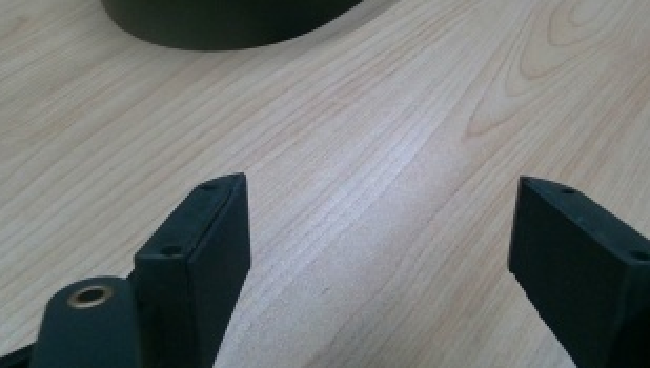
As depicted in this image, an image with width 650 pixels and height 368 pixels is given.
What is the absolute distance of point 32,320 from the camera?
0.459 feet

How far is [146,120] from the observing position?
191mm

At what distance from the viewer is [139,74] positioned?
0.210 m

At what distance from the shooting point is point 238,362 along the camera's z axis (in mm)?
129

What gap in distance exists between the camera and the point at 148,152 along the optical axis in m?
0.180

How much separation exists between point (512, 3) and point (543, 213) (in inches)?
7.32

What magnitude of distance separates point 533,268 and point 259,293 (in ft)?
0.269

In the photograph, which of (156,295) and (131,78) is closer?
(156,295)

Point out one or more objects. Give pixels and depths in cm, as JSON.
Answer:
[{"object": "tray", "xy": [238, 24], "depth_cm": 20.7}]

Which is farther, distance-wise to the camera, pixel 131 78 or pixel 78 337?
pixel 131 78

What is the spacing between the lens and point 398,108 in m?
0.189

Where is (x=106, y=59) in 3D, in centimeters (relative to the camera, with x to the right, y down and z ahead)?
(-10.3, -5.9, 21.7)

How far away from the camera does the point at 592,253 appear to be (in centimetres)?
7.3

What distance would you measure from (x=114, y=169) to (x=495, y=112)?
0.152m

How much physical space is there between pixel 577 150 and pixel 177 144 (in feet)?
0.509

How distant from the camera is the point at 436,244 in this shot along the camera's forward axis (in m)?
0.150

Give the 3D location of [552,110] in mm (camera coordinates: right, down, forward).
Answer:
(94, -30, 185)

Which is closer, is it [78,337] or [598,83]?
[78,337]
